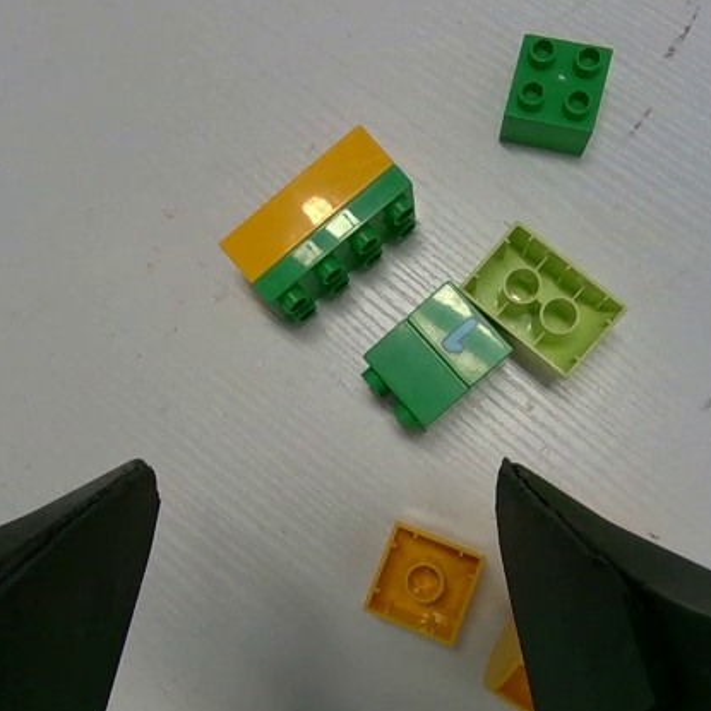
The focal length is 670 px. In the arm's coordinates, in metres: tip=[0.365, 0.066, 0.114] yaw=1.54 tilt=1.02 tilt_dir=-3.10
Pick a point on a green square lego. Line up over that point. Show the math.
Green square lego: at (561, 76)
Spot straight below the gripper: (365, 483)
Error right in the picture: about 0.071 m
Error up in the picture: about 0.143 m
Picture right, in the arm's axes = (cos(yaw), sin(yaw)) = (cos(1.54), sin(1.54)) = (0.031, 1.000)
Picture up, in the arm's axes = (-sin(yaw), cos(yaw)) = (-1.000, 0.031)
Move = error right * picture right + error up * picture up = 0.071 * (0.031, 1.000) + 0.143 * (-1.000, 0.031) = (-0.141, 0.075) m
Target = tip + move = (0.365, 0.066) + (-0.141, 0.075) = (0.224, 0.141) m
Length of the move = sqrt((-0.141)^2 + 0.075^2) = 0.160 m
Already lined up (within 0.02 m)? 0.160 >= 0.02, so no
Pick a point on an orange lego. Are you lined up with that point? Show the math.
Orange lego: at (427, 578)
Spot straight below the gripper: (365, 483)
Error right in the picture: about 0.023 m
Error up in the picture: about -0.032 m
Picture right, in the arm's axes = (cos(yaw), sin(yaw)) = (cos(1.54), sin(1.54)) = (0.031, 1.000)
Picture up, in the arm's axes = (-sin(yaw), cos(yaw)) = (-1.000, 0.031)
Move = error right * picture right + error up * picture up = 0.023 * (0.031, 1.000) + (-0.032) * (-1.000, 0.031) = (0.033, 0.022) m
Target = tip + move = (0.365, 0.066) + (0.033, 0.022) = (0.398, 0.088) m
Length of the move = sqrt(0.033^2 + 0.022^2) = 0.040 m
Lined up (within 0.02 m)? 0.040 >= 0.02, so no
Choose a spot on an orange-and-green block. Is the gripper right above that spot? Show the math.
Orange-and-green block: at (324, 230)
Spot straight below the gripper: (365, 483)
Error right in the picture: about -0.012 m
Error up in the picture: about 0.085 m
Picture right, in the arm's axes = (cos(yaw), sin(yaw)) = (cos(1.54), sin(1.54)) = (0.031, 1.000)
Picture up, in the arm's axes = (-sin(yaw), cos(yaw)) = (-1.000, 0.031)
Move = error right * picture right + error up * picture up = -0.012 * (0.031, 1.000) + 0.085 * (-1.000, 0.031) = (-0.085, -0.009) m
Target = tip + move = (0.365, 0.066) + (-0.085, -0.009) = (0.280, 0.057) m
Length of the move = sqrt((-0.085)^2 + (-0.009)^2) = 0.085 m
Lined up (within 0.02 m)? 0.085 >= 0.02, so no
